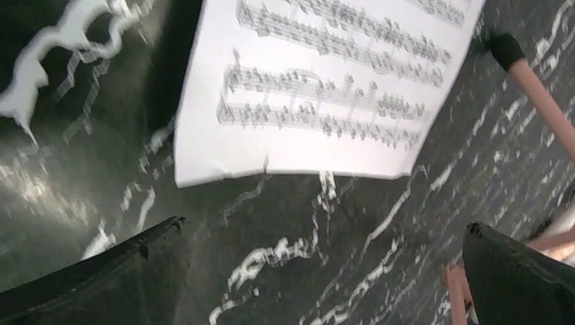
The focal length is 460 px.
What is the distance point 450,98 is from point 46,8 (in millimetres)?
266

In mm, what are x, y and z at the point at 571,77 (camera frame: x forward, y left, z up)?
(486, -320, 96)

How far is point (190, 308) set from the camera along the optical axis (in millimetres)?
246

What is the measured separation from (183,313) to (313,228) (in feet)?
0.298

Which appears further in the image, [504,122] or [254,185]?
[504,122]

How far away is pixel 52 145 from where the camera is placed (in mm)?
167

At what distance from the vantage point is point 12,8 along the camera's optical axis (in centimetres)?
14.3

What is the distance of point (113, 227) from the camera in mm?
196

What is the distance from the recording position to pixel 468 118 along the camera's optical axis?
1.188 ft

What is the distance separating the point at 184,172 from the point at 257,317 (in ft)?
0.416

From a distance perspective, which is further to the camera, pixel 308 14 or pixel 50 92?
pixel 308 14

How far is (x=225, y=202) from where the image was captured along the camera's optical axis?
230 millimetres

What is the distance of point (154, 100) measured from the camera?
184mm

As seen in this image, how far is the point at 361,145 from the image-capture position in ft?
0.919

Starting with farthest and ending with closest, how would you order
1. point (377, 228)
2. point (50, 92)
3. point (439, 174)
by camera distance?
point (439, 174) > point (377, 228) > point (50, 92)

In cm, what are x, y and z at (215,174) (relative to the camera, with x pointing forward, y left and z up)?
(21.8, 3.3, -0.5)

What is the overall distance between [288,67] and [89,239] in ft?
0.373

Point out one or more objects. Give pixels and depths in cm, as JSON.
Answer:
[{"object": "loose page", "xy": [316, 113], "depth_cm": 24.4}]
